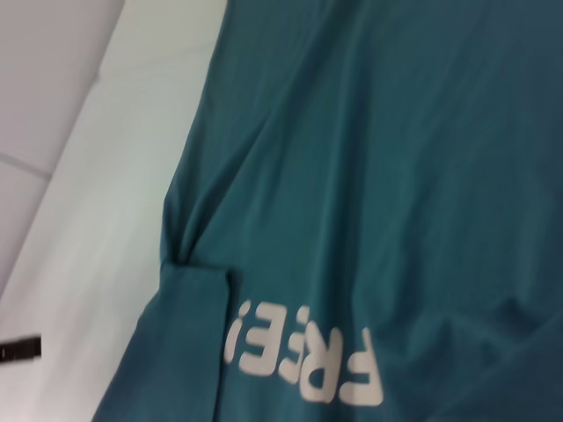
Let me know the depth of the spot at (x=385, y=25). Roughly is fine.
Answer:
Approximately 45 centimetres
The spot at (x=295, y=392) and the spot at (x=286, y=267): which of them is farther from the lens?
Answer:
The spot at (x=286, y=267)
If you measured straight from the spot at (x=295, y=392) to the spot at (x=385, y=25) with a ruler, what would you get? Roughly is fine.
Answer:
Approximately 30 centimetres
